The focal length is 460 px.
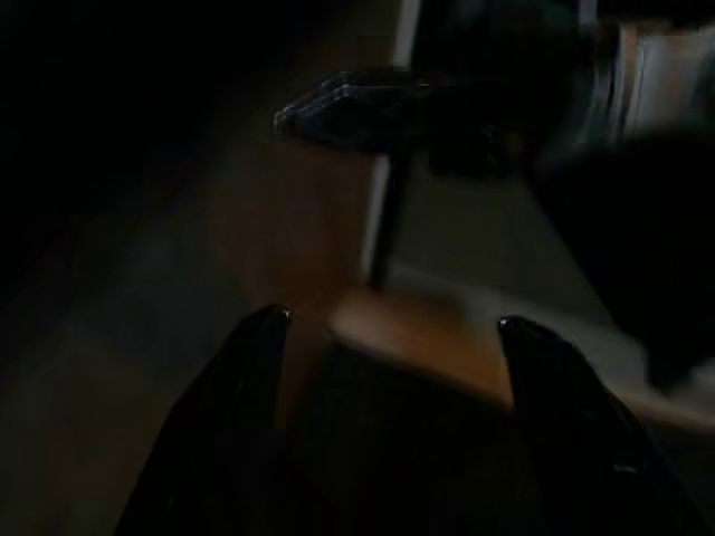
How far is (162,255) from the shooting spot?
0.996ft

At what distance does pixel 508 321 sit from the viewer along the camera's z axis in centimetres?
10.7

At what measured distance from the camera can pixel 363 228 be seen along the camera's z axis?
0.956 meters

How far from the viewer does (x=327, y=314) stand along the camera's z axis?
0.905 metres

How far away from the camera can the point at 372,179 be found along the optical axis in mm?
879

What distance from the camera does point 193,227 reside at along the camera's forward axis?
0.331m

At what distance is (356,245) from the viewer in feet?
3.111

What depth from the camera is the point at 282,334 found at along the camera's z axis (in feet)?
0.361

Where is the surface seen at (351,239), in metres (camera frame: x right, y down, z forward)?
(-0.017, -0.053, 0.875)

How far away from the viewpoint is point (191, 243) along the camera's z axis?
33.6 cm
